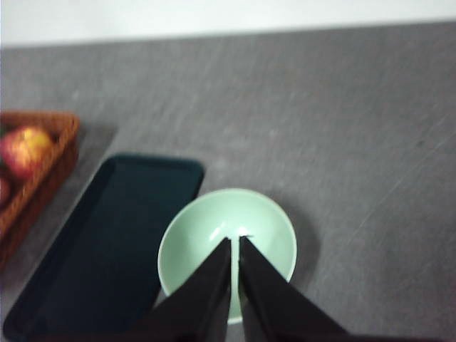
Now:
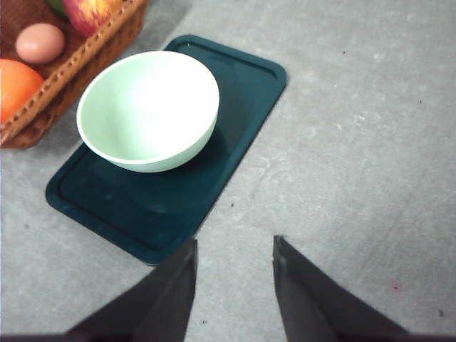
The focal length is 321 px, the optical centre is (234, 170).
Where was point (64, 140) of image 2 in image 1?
[18, 274]
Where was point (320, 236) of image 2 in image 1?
hidden
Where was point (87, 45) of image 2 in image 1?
[24, 190]
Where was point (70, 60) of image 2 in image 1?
[11, 207]
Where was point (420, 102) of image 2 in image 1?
[313, 161]
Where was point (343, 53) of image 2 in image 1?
[245, 137]
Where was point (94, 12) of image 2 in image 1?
[28, 159]
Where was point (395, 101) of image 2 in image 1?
[293, 166]
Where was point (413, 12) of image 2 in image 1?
[294, 90]
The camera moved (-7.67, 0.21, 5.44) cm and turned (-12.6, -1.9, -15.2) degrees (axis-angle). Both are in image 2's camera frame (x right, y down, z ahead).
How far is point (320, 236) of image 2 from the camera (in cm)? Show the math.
Match in image 1: hidden, so can't triangulate
Depth ≈ 29.6 cm
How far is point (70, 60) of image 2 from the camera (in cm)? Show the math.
Match in image 1: (11, 207)
Lens distortion: small
With the camera's turn undone = (11, 207) rotated by (12.6, 1.9, 15.2) degrees = (30, 79)
Shift in x = 30 - 70 = -40 px
Pixels from centre = 30 - 234 = -204 px
Depth = (focal length × move right - pixels from centre × move ahead) / shift = (321 × (-7.67) - (-204) × 5.44) / (-40) = (-2462.07 - (-1109.76)) / (-40) = -1352.31 / (-40) = 33.8 cm
